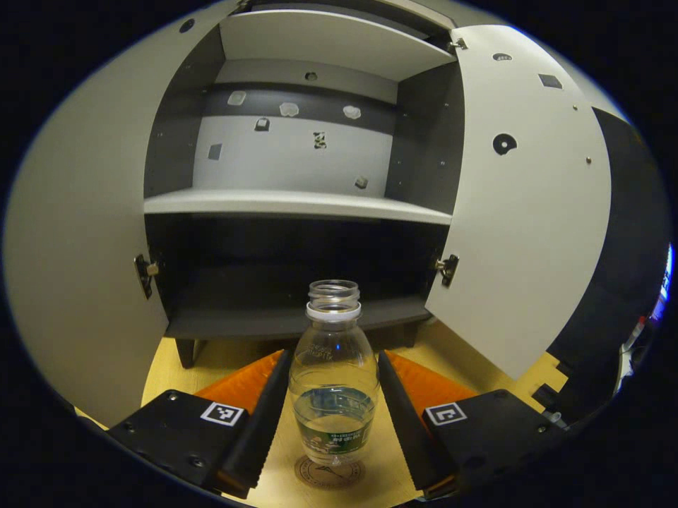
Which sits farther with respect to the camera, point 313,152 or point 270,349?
point 313,152

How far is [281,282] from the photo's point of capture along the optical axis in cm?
40.5

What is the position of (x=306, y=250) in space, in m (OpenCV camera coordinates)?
(-0.076, -0.010, 0.529)

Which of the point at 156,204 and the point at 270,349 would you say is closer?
the point at 156,204

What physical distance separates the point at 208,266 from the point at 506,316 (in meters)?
0.538

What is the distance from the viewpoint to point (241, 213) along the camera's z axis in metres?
0.453

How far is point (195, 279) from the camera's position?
0.363 metres

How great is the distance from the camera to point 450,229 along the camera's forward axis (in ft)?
1.083

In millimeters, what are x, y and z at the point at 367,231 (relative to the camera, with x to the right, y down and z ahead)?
(71, -63, 556)

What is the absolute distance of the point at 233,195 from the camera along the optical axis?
0.266 meters

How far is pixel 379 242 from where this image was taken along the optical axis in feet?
1.816

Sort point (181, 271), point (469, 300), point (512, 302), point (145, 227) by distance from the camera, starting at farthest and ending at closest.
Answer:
point (181, 271)
point (469, 300)
point (512, 302)
point (145, 227)

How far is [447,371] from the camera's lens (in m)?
0.357

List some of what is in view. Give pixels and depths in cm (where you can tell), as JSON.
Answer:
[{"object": "cabinet", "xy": [299, 204], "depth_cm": 24.6}, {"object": "bottle", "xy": [334, 381], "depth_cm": 11.4}, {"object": "round coaster", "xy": [327, 473]}]

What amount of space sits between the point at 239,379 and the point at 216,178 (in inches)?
19.24

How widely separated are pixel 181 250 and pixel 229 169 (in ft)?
0.761

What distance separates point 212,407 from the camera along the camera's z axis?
0.198ft

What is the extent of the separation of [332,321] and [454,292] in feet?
0.878
